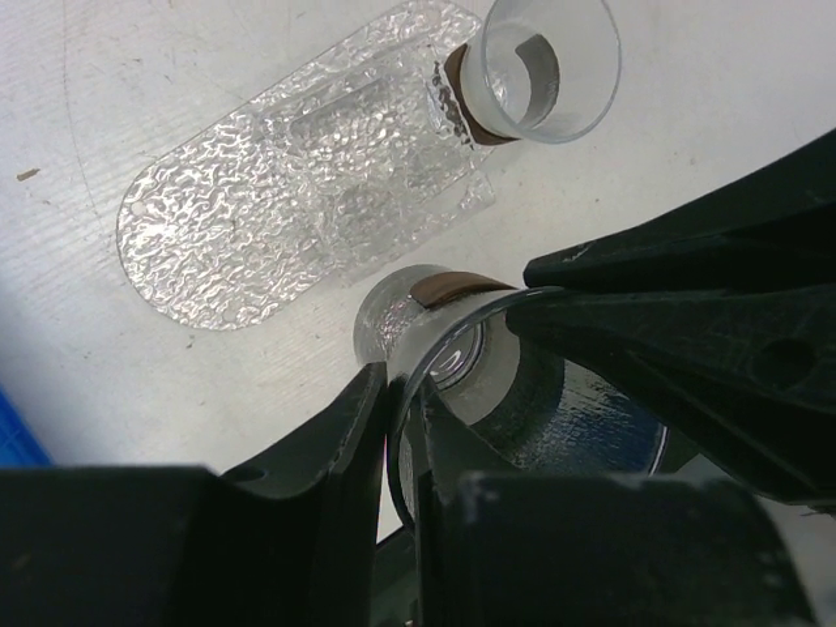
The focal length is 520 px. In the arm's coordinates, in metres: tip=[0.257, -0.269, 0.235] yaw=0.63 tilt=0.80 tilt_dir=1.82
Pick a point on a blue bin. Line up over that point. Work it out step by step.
Blue bin: pixel (21, 450)
Where the gripper would land: (301, 296)
Error right in the picture ≈ -0.167 m
Error up in the picture ≈ -0.083 m
Picture right, in the arm's axes = (cos(yaw), sin(yaw)) = (cos(0.63), sin(0.63)) = (0.808, 0.589)
Picture up, in the arm's axes = (-sin(yaw), cos(yaw)) = (-0.589, 0.808)
Move = error right * picture right + error up * picture up = -0.167 * (0.808, 0.589) + (-0.083) * (-0.589, 0.808) = (-0.086, -0.165) m
New position = tip + move = (0.257, -0.269) + (-0.086, -0.165) = (0.171, -0.434) m
Distance to move = sqrt((-0.086)^2 + (-0.165)^2) = 0.186 m
Lined up before the move (within 0.02 m)? 0.186 >= 0.02, so no
